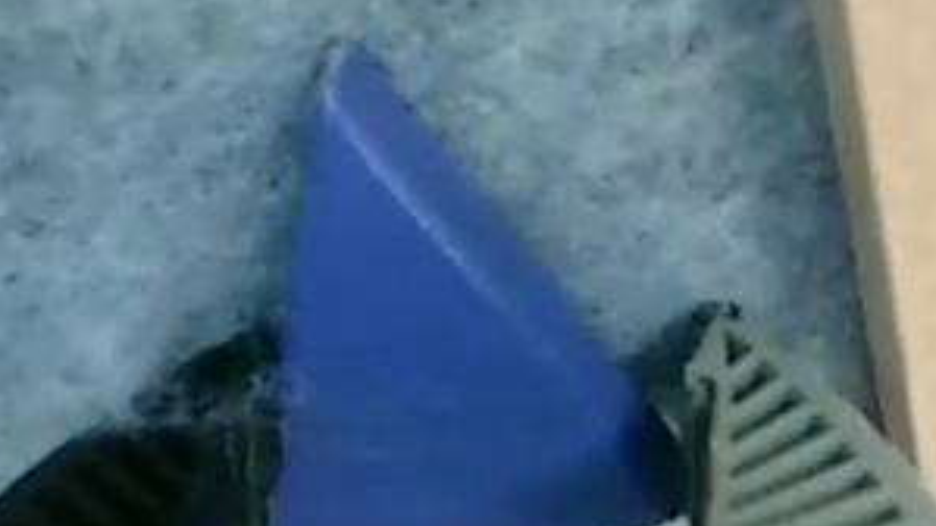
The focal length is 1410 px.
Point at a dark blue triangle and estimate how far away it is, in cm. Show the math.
Position in the image: (474, 446)
Endpoints: (282, 352), (639, 398)
Apparent size = sqrt((639 - 282)**2 + (398 - 352)**2) = 360 px
Physical size ~ 2.9 cm
Depth = focal length * physical size / apparent size = 1410 * 2.9 / 360 = 11.4 cm
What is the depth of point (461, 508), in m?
0.117
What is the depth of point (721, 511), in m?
0.097
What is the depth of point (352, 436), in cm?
11.3
